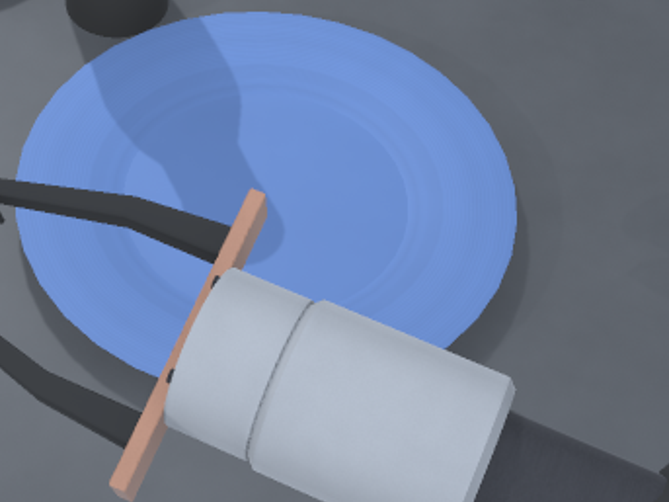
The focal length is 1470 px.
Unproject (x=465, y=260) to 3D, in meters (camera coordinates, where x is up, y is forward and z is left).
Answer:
(-0.005, 0.733, -0.064)

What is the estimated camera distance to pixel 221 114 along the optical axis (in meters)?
0.790

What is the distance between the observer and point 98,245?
72.2 cm

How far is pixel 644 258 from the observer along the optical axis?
76.0cm

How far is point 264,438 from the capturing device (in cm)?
46.7

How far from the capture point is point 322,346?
0.467 metres

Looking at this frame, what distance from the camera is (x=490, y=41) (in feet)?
2.781

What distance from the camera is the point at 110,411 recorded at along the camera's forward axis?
481mm

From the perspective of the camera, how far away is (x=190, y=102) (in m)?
0.792

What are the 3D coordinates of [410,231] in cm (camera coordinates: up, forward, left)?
(1.0, 75.1, -3.9)

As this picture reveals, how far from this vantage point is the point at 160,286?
71.5 cm
